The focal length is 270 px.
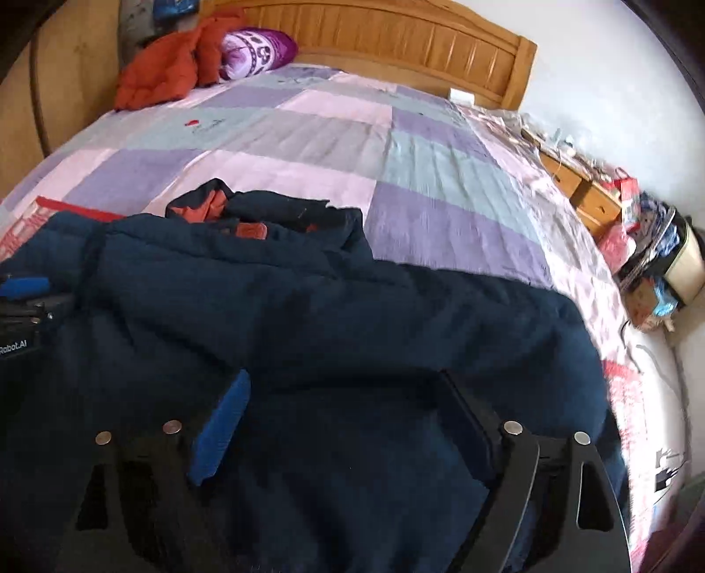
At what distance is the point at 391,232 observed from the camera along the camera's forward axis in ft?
1.096

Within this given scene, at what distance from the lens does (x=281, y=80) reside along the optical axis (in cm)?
90.8

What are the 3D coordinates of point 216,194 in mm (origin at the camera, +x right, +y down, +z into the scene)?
(-148, -117, 277)

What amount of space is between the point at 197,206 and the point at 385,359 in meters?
0.259

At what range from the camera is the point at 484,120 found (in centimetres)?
100.6

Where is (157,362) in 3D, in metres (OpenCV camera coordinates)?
(-0.099, 0.035, 0.117)

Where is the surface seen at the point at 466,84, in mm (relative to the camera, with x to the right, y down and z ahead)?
(697, -1204, 1093)

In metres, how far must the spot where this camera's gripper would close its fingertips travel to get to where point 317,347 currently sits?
0.018

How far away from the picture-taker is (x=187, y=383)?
116 mm

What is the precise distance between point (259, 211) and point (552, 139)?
1808mm

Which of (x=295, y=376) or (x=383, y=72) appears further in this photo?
(x=383, y=72)

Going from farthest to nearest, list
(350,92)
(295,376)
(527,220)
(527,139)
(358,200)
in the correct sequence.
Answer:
(527,139) > (350,92) > (527,220) > (358,200) > (295,376)

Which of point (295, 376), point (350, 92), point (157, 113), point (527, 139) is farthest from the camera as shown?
point (527, 139)

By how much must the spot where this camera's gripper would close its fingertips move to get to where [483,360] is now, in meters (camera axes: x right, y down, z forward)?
(0.077, 0.000, 0.006)

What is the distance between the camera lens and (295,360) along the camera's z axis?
12.8 cm

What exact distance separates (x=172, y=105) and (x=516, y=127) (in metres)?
1.668

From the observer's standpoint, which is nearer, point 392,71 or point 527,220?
point 527,220

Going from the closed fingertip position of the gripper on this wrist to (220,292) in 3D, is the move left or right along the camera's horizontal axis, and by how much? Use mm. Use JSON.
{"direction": "left", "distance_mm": 69}

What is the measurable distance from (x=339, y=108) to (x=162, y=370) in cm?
82.0

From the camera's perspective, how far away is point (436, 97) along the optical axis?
1136 mm

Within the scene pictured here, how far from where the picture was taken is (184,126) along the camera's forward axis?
522mm

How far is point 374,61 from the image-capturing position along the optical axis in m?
1.117

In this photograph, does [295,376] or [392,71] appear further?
[392,71]

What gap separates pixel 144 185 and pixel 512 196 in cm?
74.3

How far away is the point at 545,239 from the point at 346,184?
408mm

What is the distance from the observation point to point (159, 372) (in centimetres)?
11.4
